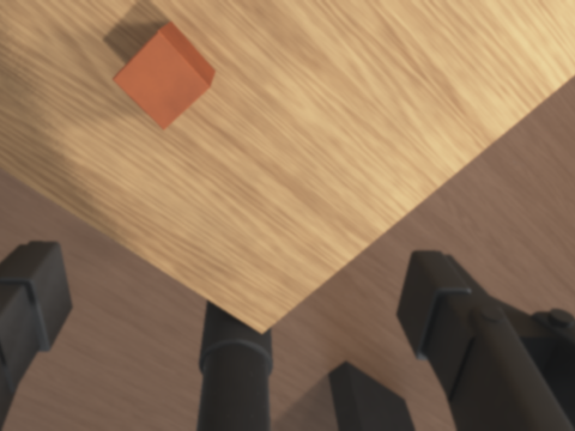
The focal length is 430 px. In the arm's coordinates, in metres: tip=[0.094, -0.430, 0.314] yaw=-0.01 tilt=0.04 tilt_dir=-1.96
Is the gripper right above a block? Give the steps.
Block: at (165, 76)
Where the gripper would land: (246, 70)
Gap right in the picture ~ -0.058 m
Gap up in the picture ~ 0.006 m
Picture right, in the arm's axes = (cos(yaw), sin(yaw)) = (cos(-0.01), sin(-0.01)) = (1.000, -0.010)
Picture up, in the arm's axes = (-sin(yaw), cos(yaw)) = (0.010, 1.000)
Move = gap right * picture right + gap up * picture up = -0.058 * (1.000, -0.010) + 0.006 * (0.010, 1.000) = (-0.058, 0.007) m
Goal = tip + move = (0.094, -0.430) + (-0.058, 0.007) = (0.036, -0.423) m
Distance to move = sqrt((-0.058)**2 + 0.007**2) = 0.058 m
Lined up (within 0.02 m)? 0.058 >= 0.02, so no
